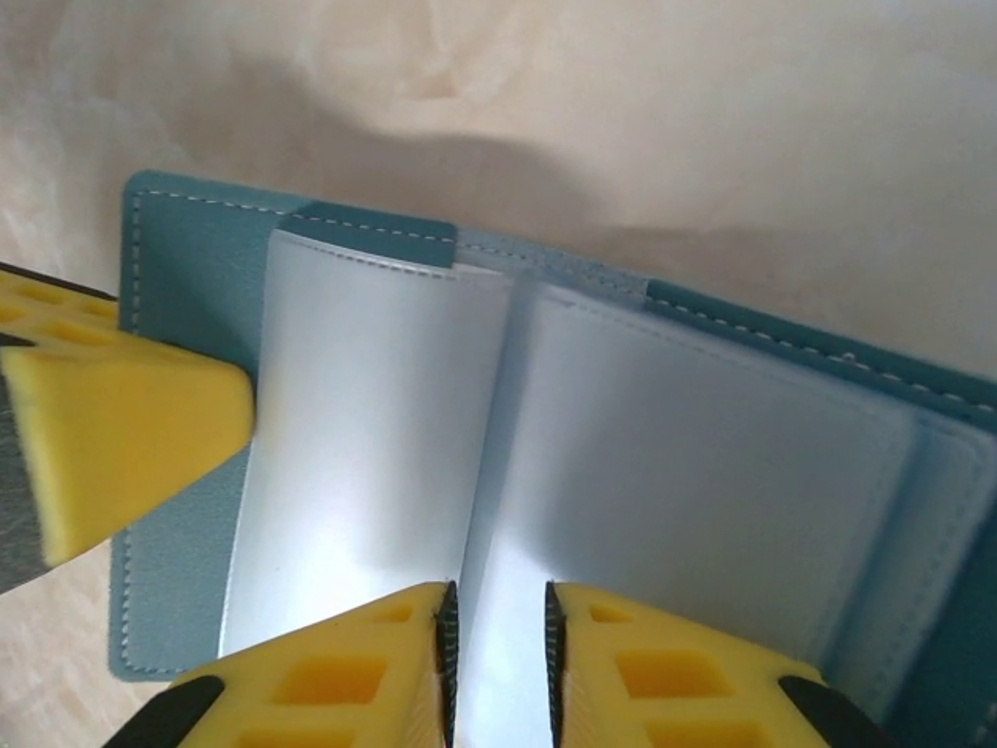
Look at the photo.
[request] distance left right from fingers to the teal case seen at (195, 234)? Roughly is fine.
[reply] 5 centimetres to the left
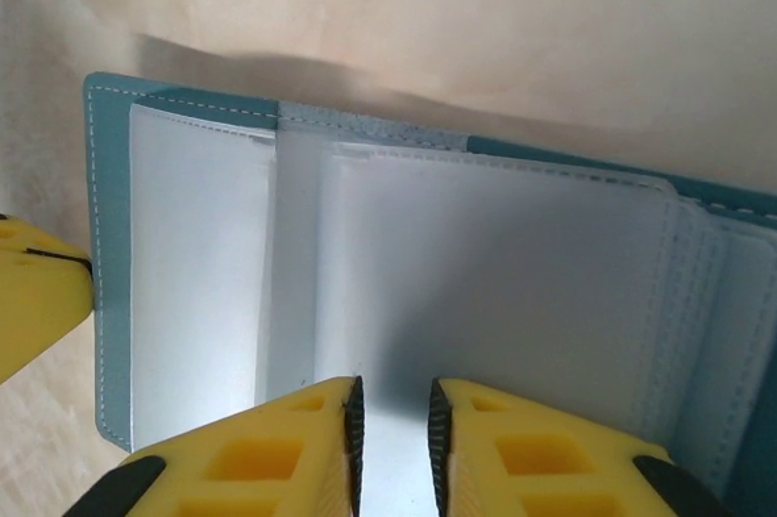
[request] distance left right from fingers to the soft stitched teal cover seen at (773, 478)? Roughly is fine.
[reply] 5 centimetres to the right
